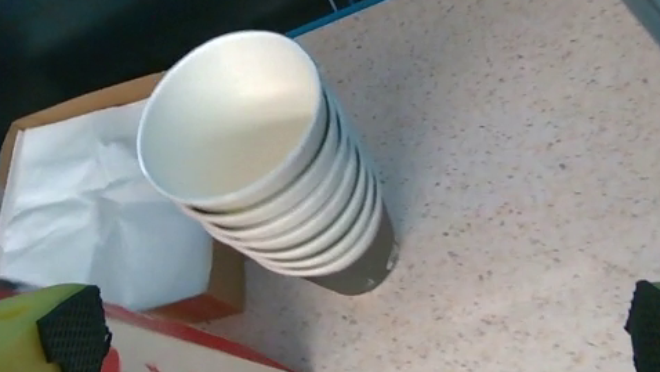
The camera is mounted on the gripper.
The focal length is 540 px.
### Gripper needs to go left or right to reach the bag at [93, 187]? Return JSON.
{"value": "left"}

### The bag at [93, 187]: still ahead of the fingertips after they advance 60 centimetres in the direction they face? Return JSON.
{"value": false}

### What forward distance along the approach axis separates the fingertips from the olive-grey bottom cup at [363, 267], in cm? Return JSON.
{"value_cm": 18.5}

